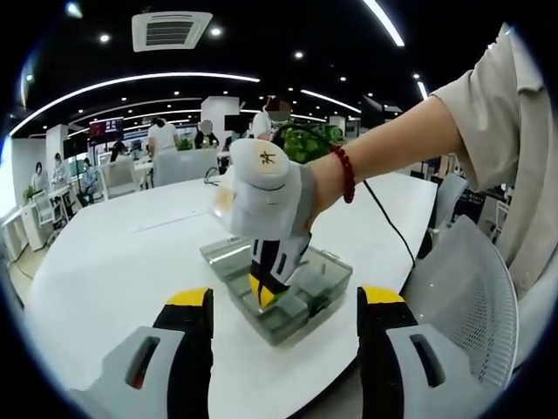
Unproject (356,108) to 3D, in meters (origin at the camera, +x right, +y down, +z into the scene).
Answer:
(2.336, -3.222, 4.956)

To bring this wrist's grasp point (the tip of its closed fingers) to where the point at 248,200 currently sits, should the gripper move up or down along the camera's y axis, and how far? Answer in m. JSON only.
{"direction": "up", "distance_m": 0.064}

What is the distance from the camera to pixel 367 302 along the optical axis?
0.278 ft

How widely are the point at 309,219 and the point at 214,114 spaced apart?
591.7cm

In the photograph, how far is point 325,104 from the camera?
503.6 centimetres

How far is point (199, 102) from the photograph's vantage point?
15.674 ft

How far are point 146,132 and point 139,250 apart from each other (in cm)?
643.3

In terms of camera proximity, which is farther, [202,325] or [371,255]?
[371,255]

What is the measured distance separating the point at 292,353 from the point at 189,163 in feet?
3.977

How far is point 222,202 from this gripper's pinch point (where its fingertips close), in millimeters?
82

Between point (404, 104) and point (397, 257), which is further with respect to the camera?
point (404, 104)

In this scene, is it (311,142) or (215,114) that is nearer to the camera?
(311,142)

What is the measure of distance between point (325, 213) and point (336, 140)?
1.085ft

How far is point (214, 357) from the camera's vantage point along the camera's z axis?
156mm

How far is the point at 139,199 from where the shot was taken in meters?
0.710

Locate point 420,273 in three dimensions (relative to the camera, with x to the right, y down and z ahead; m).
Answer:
(0.255, 0.121, 0.256)

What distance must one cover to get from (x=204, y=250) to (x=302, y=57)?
4.450 m

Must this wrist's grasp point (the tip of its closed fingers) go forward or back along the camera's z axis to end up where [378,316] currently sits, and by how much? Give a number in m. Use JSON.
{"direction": "back", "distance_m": 0.045}

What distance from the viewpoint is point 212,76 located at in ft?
10.940

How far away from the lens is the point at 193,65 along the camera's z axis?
2828 mm

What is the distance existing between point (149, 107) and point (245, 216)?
6.683 metres

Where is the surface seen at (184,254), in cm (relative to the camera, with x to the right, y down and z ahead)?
(-21.8, 10.0, 35.3)

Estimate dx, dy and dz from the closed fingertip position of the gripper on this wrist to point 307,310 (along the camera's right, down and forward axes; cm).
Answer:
(2.5, 6.4, 8.1)

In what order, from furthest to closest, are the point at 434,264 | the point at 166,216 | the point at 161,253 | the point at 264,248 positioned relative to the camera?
the point at 166,216 → the point at 161,253 → the point at 434,264 → the point at 264,248

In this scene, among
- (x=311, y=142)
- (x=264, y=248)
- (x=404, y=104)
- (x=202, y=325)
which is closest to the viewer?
(x=202, y=325)

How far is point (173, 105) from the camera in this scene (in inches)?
179.21

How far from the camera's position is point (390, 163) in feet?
0.524
